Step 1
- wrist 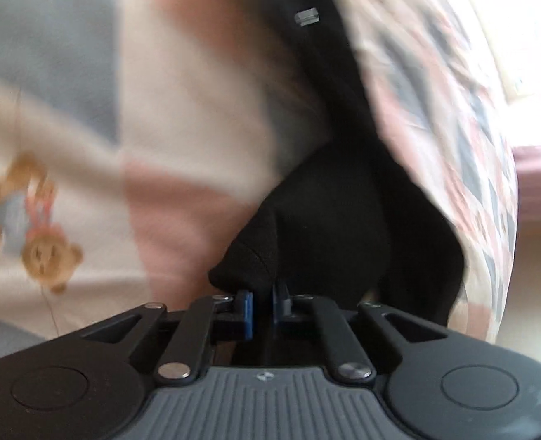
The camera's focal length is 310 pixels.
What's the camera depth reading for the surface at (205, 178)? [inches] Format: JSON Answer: {"answer_in": 6.3}
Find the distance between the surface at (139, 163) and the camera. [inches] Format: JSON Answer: {"answer_in": 5.3}
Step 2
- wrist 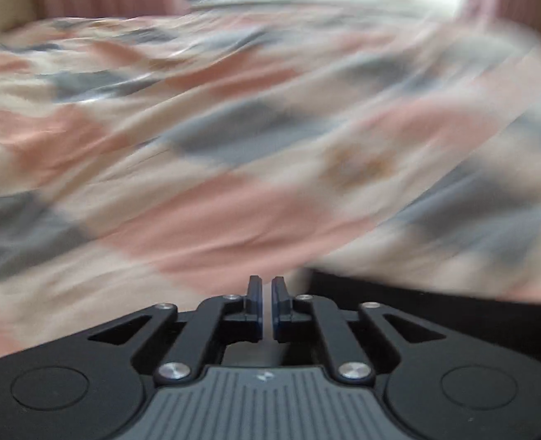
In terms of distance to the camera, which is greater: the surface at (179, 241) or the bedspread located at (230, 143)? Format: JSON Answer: {"answer": "bedspread located at (230, 143)"}
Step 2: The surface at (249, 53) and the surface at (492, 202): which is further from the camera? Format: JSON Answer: {"answer": "surface at (249, 53)"}
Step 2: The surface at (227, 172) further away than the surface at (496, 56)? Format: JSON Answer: {"answer": false}
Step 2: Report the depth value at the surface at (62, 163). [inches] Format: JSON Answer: {"answer_in": 10.5}
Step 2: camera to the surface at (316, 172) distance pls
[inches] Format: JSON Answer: {"answer_in": 9.7}
